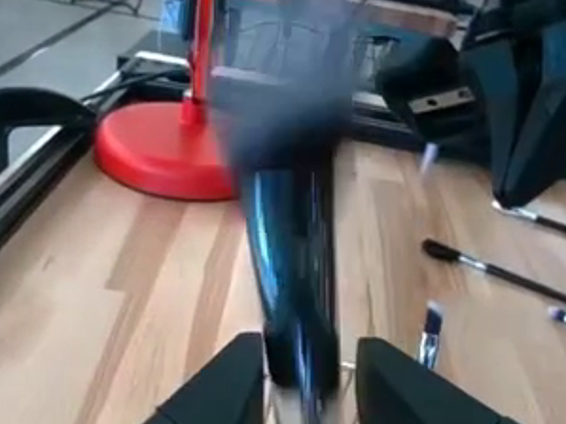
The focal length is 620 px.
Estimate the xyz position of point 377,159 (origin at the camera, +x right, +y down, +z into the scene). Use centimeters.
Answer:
(9.3, -5.0, 61.6)

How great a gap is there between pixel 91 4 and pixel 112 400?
4.850 metres

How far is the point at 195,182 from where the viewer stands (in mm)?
463

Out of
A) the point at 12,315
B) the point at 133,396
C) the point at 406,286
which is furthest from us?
the point at 406,286

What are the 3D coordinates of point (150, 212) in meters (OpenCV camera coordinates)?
(-0.097, 0.001, 0.446)

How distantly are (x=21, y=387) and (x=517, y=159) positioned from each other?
0.797 feet

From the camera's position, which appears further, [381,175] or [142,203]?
[381,175]

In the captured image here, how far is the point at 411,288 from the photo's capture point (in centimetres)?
41.6

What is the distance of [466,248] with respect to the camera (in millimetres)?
481

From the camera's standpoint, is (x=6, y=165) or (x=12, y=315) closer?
(x=12, y=315)

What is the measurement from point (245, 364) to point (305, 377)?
13 millimetres

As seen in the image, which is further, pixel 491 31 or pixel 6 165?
pixel 6 165

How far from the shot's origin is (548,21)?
0.901 ft

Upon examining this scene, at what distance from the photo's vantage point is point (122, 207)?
445 millimetres

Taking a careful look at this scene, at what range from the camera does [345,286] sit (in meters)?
0.401

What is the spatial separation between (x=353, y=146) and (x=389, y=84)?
29.6cm

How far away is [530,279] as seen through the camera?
1.491 ft

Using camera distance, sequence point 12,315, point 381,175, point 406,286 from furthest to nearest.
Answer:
point 381,175 > point 406,286 > point 12,315

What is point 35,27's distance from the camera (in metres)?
3.962

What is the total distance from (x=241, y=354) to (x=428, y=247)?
386 millimetres

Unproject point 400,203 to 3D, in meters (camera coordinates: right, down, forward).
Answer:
(0.100, -0.006, 0.533)

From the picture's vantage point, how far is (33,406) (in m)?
0.270
